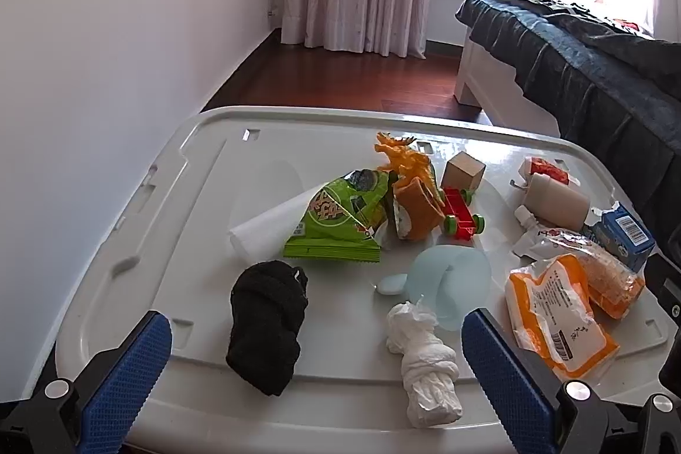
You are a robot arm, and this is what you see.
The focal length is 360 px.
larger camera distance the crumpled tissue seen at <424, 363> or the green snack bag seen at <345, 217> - the green snack bag
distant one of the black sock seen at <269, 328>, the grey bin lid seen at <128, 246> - the grey bin lid
